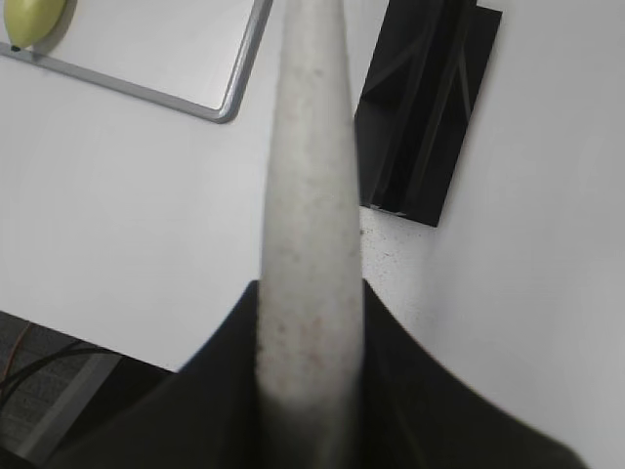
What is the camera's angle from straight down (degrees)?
7°
